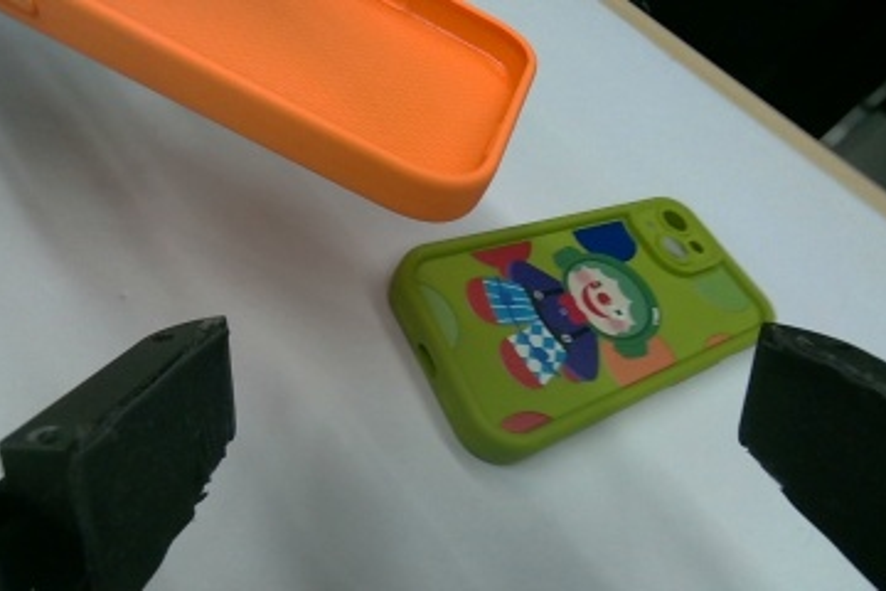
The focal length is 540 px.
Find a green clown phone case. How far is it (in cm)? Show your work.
Position in the image: (564, 313)
Edge pixels: (540, 223), (628, 402)
Span in the image = sqrt((628 - 540)^2 + (402 - 223)^2) = 199 px
Actual span ≈ 7.3 cm
Distance = focal length * actual span / span in the image = 540 * 7.3 / 199 = 19.8 cm
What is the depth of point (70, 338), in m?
0.141
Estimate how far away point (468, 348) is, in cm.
16.2
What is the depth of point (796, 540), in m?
0.170
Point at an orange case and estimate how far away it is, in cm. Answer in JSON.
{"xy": [372, 87], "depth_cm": 13.0}
